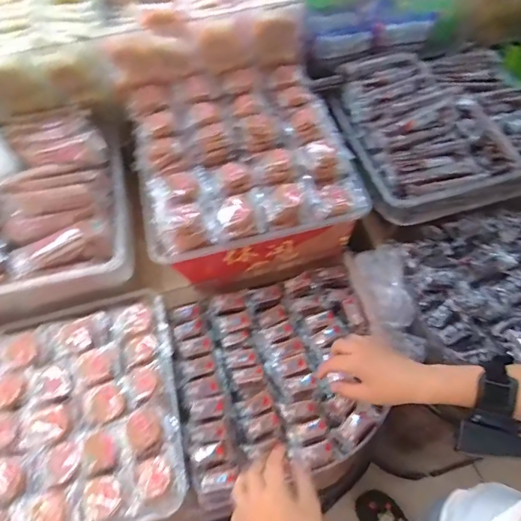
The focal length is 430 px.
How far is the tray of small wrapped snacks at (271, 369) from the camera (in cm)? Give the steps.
Endpoints: (189, 463), (387, 410)
Physical size ≈ 28.7 cm
Size in pixels = sqrt((387 - 189)^2 + (463 - 410)^2) = 205 px
Distance from the camera = focal length * physical size / size in pixels = 430 * 28.7 / 205 = 60.2 cm
